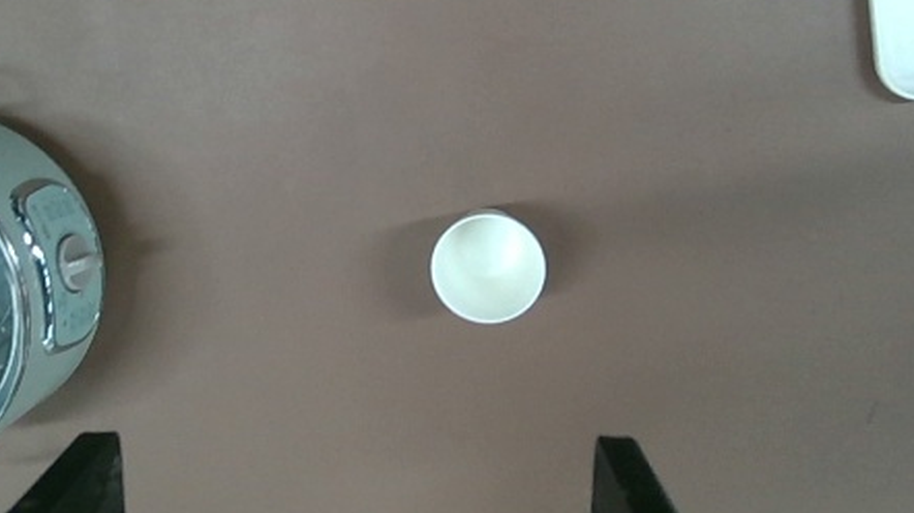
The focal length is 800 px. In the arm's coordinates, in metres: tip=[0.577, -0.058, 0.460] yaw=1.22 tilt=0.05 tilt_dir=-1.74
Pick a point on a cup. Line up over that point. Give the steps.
Cup: pixel (486, 269)
Where the gripper would land: (423, 197)
Gap right in the picture ≈ 0.045 m
Gap up in the picture ≈ -0.040 m
Picture right, in the arm's axes = (cos(yaw), sin(yaw)) = (cos(1.22), sin(1.22)) = (0.344, 0.939)
Picture up, in the arm's axes = (-sin(yaw), cos(yaw)) = (-0.939, 0.344)
Move = gap right × picture right + gap up × picture up = 0.045 × (0.344, 0.939) + (-0.040) × (-0.939, 0.344) = (0.053, 0.028) m
New position = tip + move = (0.577, -0.058) + (0.053, 0.028) = (0.630, -0.030) m
Distance to move = √(0.053² + 0.028²) = 0.060 m
Already lined up (within 0.02 m)? 0.060 ≥ 0.02, so no
